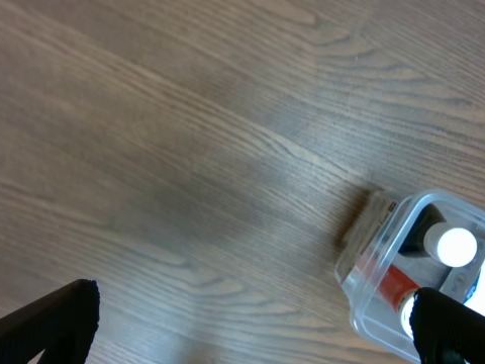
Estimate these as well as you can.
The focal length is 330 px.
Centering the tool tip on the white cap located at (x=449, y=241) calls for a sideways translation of 14.2 cm right.
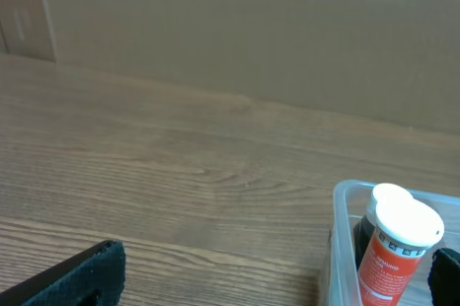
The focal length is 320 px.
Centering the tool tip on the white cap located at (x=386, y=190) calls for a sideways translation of 7.8 cm right.
